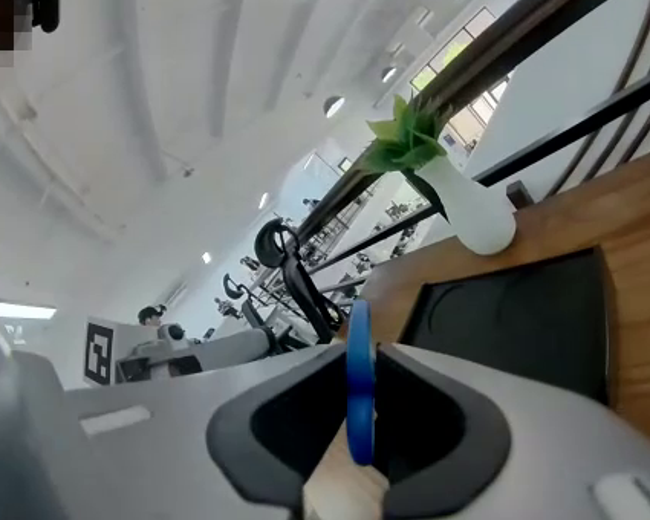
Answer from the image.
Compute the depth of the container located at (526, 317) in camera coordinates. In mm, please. 173
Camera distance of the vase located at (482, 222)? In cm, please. 31.1
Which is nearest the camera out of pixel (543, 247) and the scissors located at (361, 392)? scissors located at (361, 392)
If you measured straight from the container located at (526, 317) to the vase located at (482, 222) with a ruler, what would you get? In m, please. 0.190
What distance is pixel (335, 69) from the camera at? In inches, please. 173.6
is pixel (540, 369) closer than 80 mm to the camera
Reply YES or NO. NO
